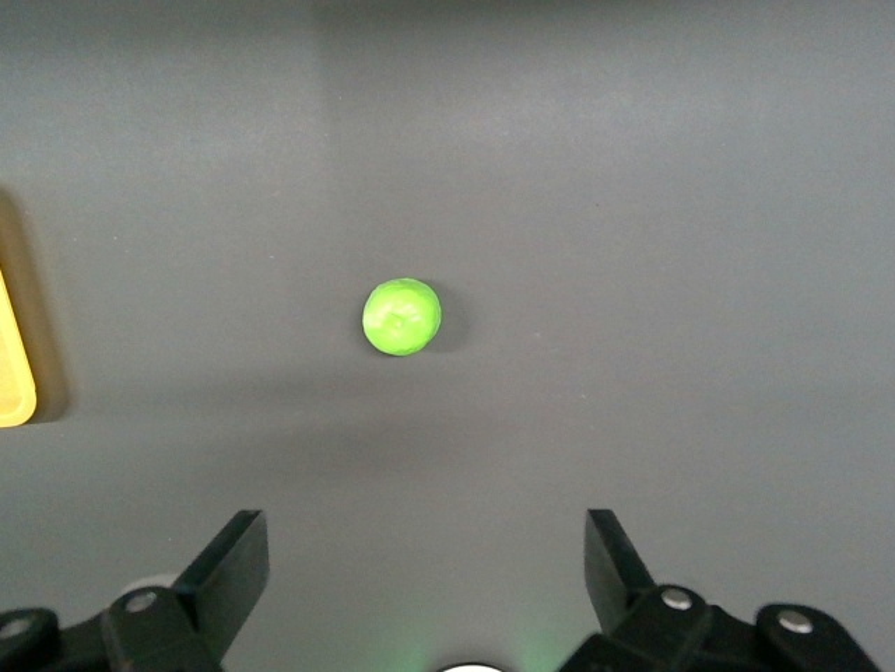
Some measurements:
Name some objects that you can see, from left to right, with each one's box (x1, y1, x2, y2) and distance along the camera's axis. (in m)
1. yellow plastic object: [0, 273, 36, 428], 0.595 m
2. green ball: [362, 279, 441, 356], 0.506 m

